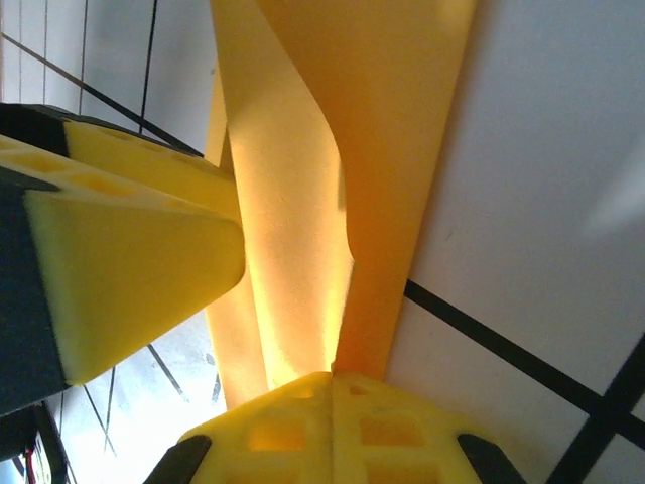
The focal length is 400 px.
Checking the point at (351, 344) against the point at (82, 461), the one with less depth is the point at (351, 344).
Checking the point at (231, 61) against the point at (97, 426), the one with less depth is the point at (231, 61).
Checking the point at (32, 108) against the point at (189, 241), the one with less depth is the point at (189, 241).
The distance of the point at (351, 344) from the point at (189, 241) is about 46 mm.
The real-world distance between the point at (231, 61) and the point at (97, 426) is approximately 269 mm.
